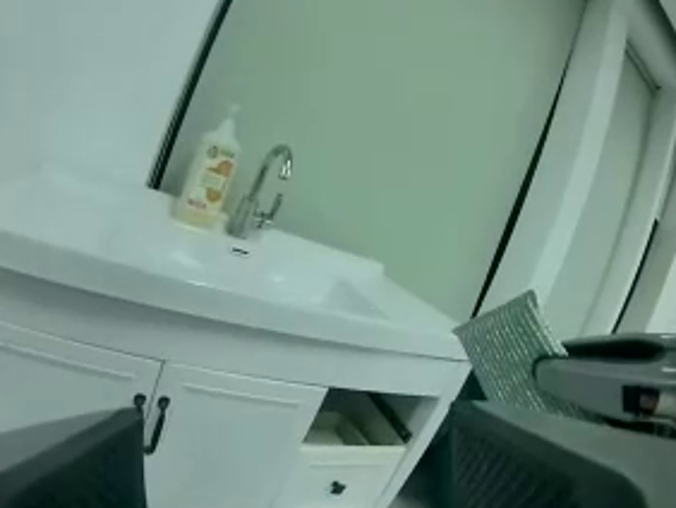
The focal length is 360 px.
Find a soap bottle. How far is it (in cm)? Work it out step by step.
Pixel: (219, 173)
Edge pixels: (196, 226), (217, 128)
Span in pixels = √((217 − 196)² + (226 − 128)²) = 100 px
Real span ≈ 23.5 cm
Depth = focal length × real span ÷ span in pixels = 360 × 23.5 ÷ 100 = 84.6 cm
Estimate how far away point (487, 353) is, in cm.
25.6
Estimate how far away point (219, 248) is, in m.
0.851
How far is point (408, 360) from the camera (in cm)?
63.7
